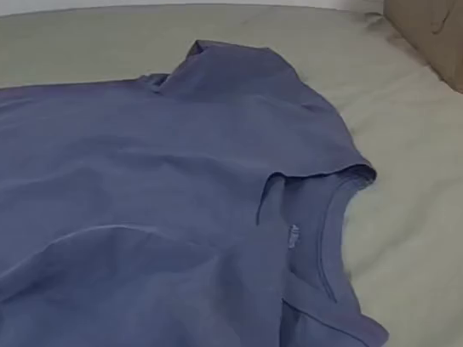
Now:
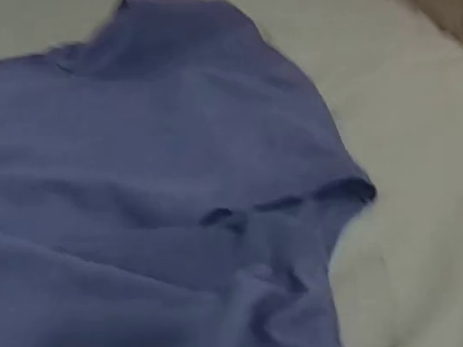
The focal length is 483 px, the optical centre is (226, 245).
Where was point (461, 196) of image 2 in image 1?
[434, 181]
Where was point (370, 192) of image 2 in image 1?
[373, 176]
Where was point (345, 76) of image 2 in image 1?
[359, 107]
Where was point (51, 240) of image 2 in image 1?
[166, 186]
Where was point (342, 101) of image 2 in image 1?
[355, 123]
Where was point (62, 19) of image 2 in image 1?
[139, 56]
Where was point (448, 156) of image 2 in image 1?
[428, 159]
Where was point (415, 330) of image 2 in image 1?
[395, 244]
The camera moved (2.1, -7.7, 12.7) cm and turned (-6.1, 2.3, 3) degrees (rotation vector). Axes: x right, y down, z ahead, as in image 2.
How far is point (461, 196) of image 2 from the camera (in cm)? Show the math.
Same point in image 1: (434, 181)
Lens distortion: too large to triangulate
Depth by eye ≈ 26.3 cm
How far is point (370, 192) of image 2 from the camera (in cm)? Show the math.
Same point in image 1: (373, 176)
Lens distortion: too large to triangulate
Depth by eye ≈ 25.4 cm
